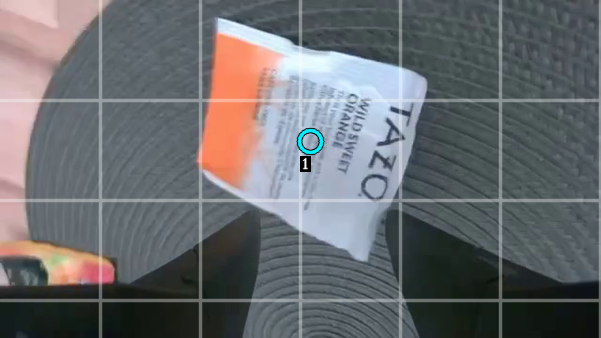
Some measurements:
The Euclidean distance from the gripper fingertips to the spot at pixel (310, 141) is 1.2 inches.
